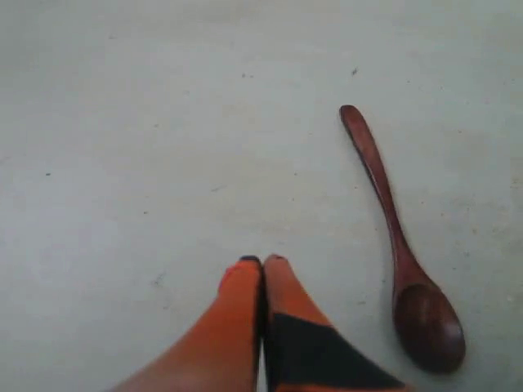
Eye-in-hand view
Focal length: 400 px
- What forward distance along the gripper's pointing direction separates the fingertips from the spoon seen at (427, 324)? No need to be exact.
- Roughly 4 inches.
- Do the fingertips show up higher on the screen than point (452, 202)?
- No.
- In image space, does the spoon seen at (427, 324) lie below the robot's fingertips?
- Yes.
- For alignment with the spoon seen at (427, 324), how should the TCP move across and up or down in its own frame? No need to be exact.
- 4 inches to the right, 4 inches down.
